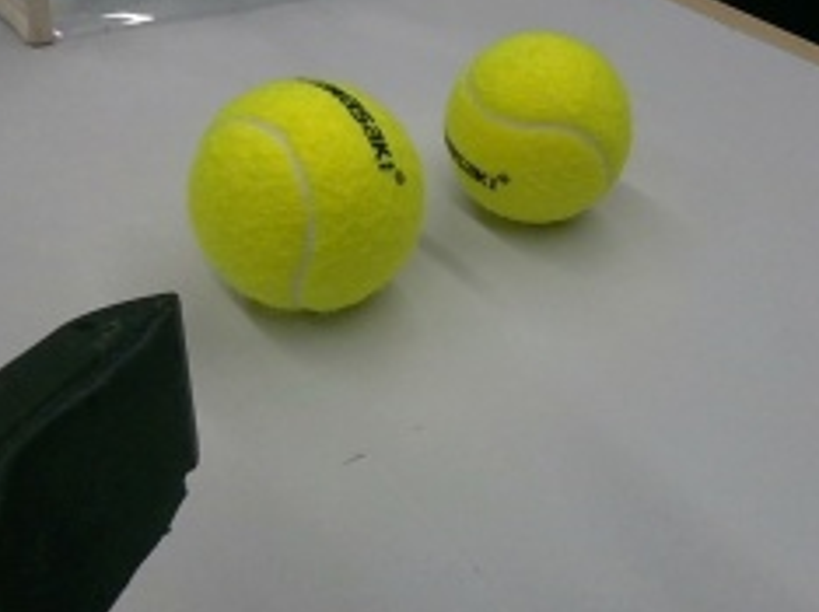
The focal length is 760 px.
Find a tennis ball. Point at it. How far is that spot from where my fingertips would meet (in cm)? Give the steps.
Where the fingertips would meet: at (556, 319), depth ~ 11.2 cm
Tennis ball: at (309, 176), depth ~ 19.1 cm
Forward = object depth - fingertip depth = 19.1 - 11.2 = 7.9 cm
Right of the fingertips ~ -5.5 cm
Down from the fingertips ~ -3.1 cm
Total distance = sqrt(forward**2 + right**2 + down**2) = sqrt(7.9**2 + (-5.5)**2 + (-3.1)**2) = 10.1 cm
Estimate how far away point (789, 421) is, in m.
0.228
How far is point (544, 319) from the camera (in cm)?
24.7
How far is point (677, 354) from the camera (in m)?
0.243
